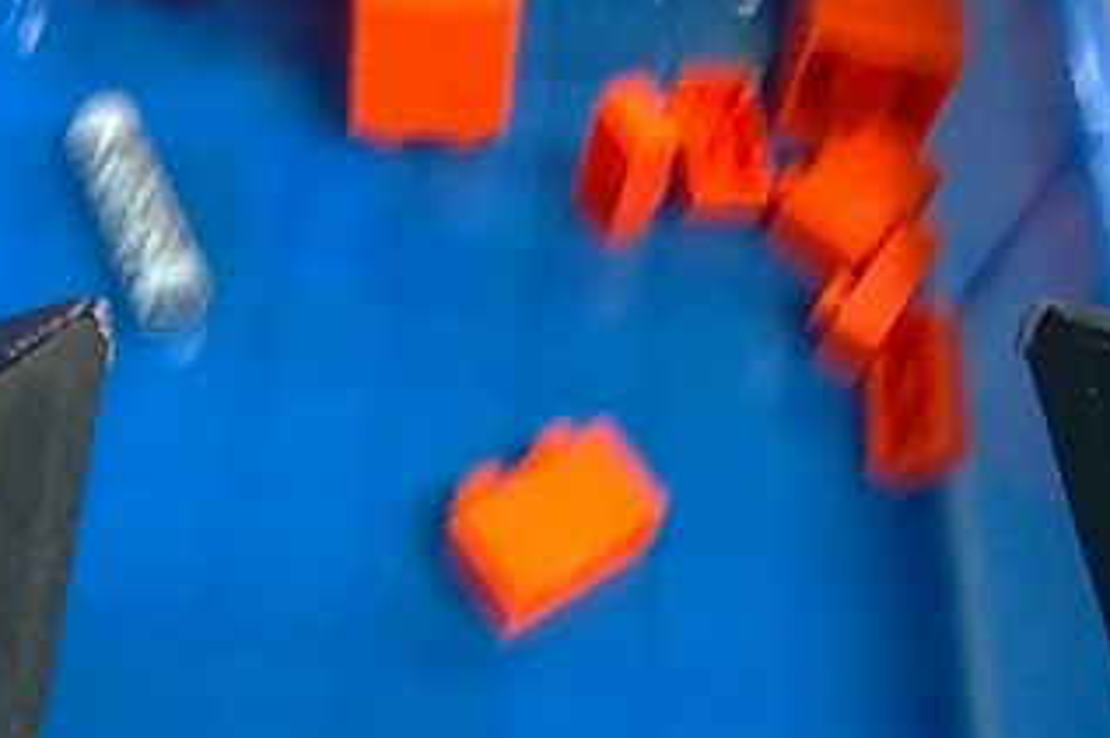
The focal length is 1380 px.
The distance between the lens and the battery is 25 centimeters.
